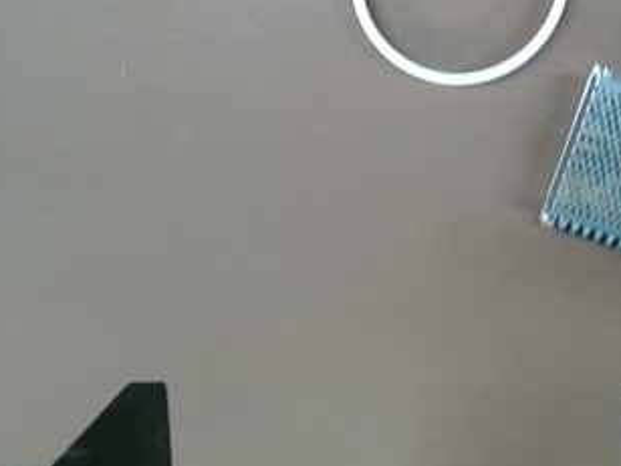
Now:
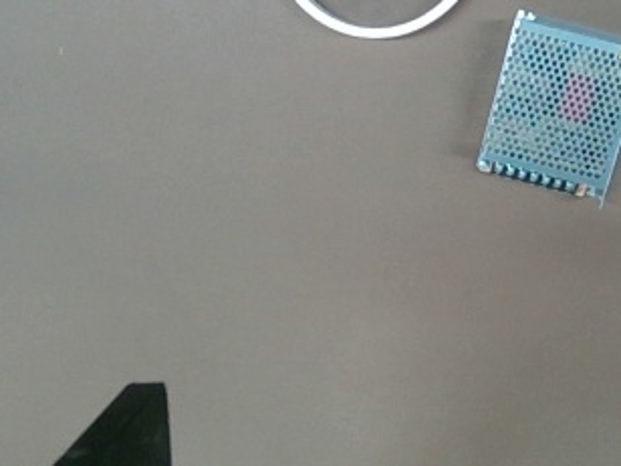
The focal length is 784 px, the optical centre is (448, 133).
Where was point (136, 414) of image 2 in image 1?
on the gripper
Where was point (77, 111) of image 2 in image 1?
[134, 135]
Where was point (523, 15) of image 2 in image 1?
[599, 70]
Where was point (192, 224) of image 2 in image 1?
[242, 258]
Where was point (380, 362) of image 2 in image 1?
[422, 412]
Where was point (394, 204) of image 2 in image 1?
[451, 252]
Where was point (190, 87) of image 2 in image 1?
[253, 119]
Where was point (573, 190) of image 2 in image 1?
out of view
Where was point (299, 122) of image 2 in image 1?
[361, 162]
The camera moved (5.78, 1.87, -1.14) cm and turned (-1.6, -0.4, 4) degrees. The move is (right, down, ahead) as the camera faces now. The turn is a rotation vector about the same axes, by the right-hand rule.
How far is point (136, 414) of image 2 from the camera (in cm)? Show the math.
Same point in image 1: it moves with the camera, so can't triangulate
Depth by eye ≈ 13.5 cm
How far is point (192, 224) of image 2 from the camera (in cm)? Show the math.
Same point in image 1: (242, 258)
Lens distortion: small
Without the rotation = (242, 258) rotated by (1.6, 0.4, -4) degrees = (257, 249)
Disparity in x = 257 - 192 = 65 px
Pixels from centre = 257 - 448 = -191 px
Depth = (focal length · move right - pixels from centre · move ahead) / disparity = (784 · 5.78 - (-191) · (-1.14)) / 65 = (4531.52 - 217.74) / 65 = 4313.78 / 65 = 66.4 cm
